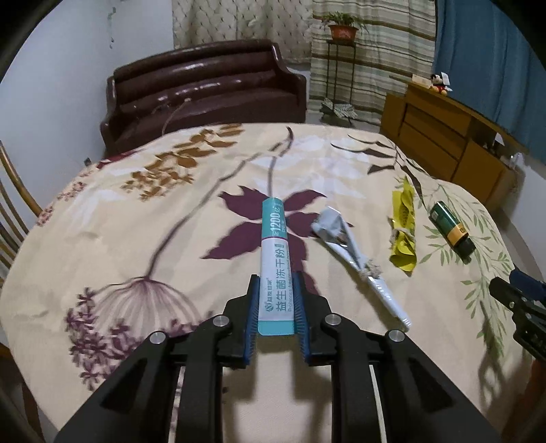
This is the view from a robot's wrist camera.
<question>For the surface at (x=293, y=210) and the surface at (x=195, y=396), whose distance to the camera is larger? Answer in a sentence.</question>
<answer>The surface at (x=293, y=210) is farther.</answer>
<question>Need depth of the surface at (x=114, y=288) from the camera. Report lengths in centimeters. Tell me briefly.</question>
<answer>About 13.7 cm from the camera.</answer>
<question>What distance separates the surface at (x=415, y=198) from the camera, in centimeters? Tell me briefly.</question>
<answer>21.7 cm, roughly.</answer>
